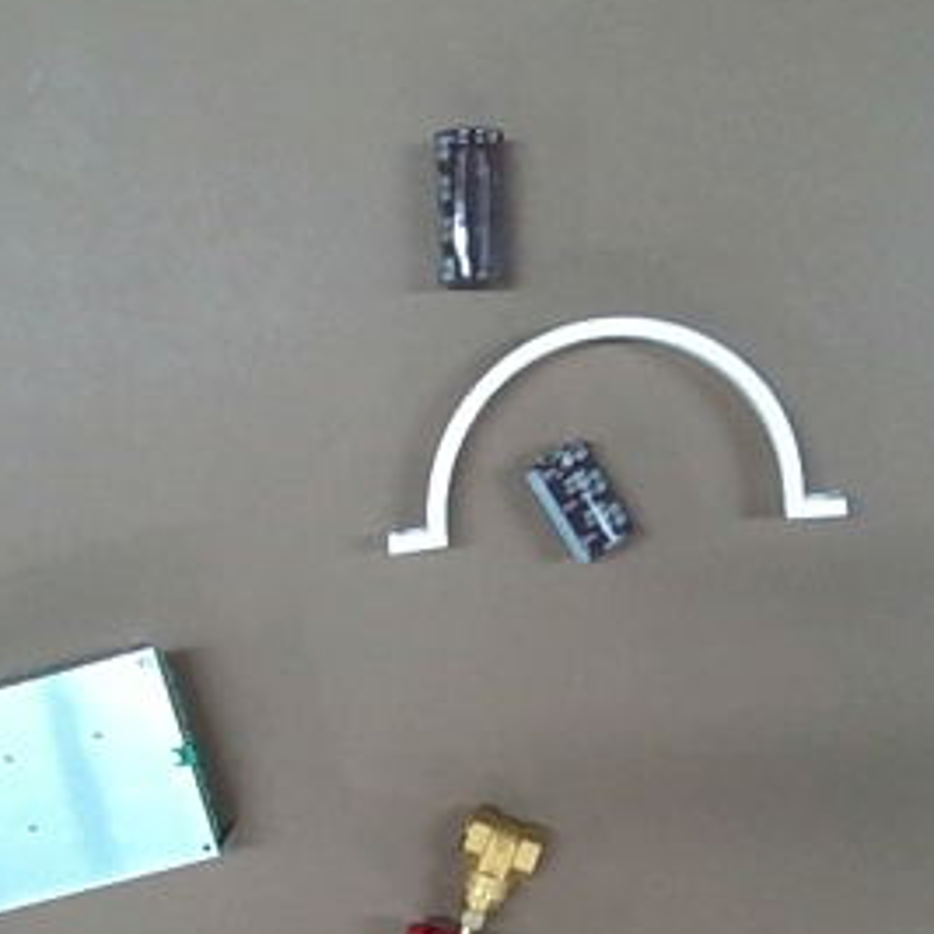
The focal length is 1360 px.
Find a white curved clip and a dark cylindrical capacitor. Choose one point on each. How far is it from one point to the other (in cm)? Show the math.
White curved clip: at (617, 330), depth ≈ 58.2 cm
Dark cylindrical capacitor: at (470, 155), depth ≈ 55.9 cm
Gap in the image plane ≈ 9.2 cm
Depth gap = 58.2 − 55.9 = 2.3 cm
Straight-line distance = √(gap in the image plane² + depth gap²) = √(9.2² + 2.3²) = 9.5 cm
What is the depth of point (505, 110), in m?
0.57
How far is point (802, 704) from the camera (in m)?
0.62
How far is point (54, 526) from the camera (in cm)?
61.4
